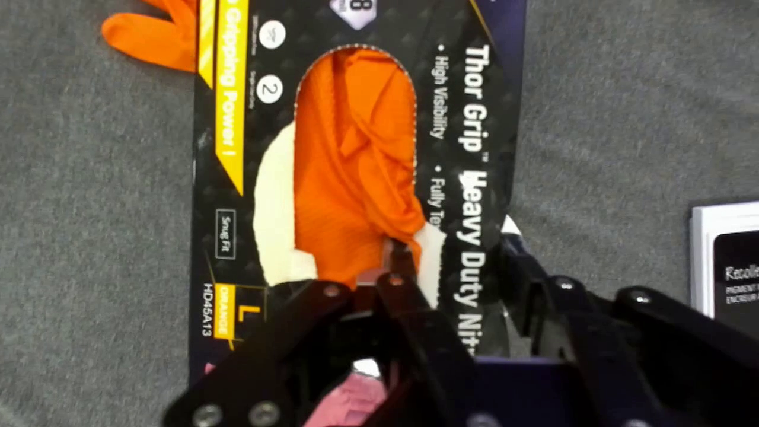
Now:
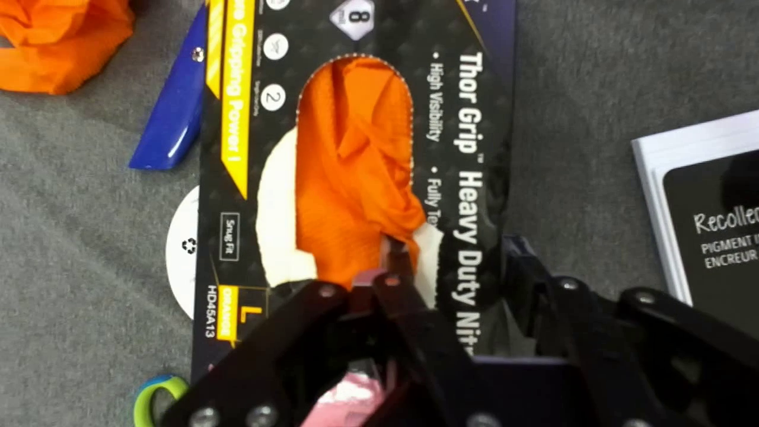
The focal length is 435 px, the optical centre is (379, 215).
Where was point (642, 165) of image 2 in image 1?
[698, 227]
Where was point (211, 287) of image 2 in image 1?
moved
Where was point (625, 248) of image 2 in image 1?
[673, 282]
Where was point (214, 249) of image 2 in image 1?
moved
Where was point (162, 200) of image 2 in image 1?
hidden
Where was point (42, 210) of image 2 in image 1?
[166, 187]
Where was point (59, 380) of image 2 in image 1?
[164, 354]
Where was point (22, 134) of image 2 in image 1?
[151, 106]
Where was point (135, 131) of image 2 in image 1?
hidden
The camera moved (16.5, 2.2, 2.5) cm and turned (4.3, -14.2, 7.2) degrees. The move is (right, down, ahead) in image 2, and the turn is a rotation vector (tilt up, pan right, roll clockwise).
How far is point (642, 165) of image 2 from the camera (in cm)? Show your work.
In image 1: (698, 227)
Lens distortion: small
Without the rotation = (698, 227) rotated by (-4.3, 14.2, -7.2) degrees = (907, 208)
Disparity in x = 907 − 642 = 265 px
Pixels from centre = 907 − 379 = 528 px
Depth = (focal length × move right − pixels from centre × move ahead) ÷ disparity = (435 × 16.5 − 528 × 2.5) ÷ 265 = (7177.5 − 1320) ÷ 265 = 5857.5 ÷ 265 = 22.1 cm
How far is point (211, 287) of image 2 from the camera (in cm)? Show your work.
In image 1: it moved, so can't triangulate
Depth ≈ 18.8 cm
